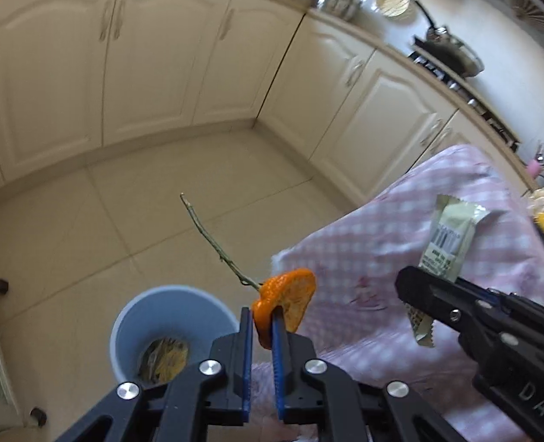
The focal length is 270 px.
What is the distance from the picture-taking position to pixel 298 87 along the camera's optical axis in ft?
3.947

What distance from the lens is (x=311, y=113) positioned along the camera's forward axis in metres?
1.214

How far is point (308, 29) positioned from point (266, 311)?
1345 mm

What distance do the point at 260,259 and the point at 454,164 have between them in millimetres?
751

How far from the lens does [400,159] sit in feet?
3.296

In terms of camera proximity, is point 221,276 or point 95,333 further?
point 221,276

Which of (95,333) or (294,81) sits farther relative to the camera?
(294,81)

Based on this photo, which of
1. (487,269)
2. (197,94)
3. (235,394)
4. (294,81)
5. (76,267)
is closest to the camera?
(235,394)

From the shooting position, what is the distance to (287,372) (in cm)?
7.4

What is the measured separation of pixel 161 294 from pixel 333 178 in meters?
1.018

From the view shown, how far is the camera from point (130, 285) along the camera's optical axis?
0.676 meters

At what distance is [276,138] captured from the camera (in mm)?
1417

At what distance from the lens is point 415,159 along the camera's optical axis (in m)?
0.955

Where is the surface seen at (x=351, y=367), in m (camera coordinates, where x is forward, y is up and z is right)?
(0.262, -0.164, 0.094)

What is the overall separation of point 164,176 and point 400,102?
993mm

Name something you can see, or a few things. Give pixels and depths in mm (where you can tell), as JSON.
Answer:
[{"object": "orange peel", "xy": [291, 295], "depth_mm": 120}, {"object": "thin twig", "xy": [207, 236]}, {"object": "pink checked cloth", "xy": [408, 262]}, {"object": "light blue trash bin", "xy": [172, 332], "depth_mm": 578}, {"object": "packet", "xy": [447, 236]}]

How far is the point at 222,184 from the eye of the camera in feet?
3.603

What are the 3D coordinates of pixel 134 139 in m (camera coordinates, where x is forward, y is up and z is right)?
(0.972, 0.356, -0.563)
